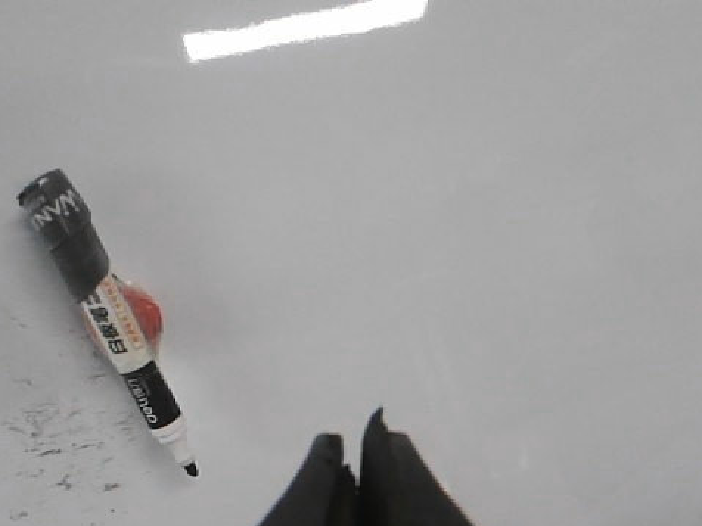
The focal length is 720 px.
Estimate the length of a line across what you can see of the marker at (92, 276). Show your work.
Actual size ≈ 12.8 cm
Edges: (38, 179), (192, 454)
Size in the image = √((192 − 38)² + (454 − 179)²) = 315 px
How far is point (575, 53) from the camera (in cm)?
32.7
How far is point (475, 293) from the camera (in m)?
0.353
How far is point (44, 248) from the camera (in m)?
0.293
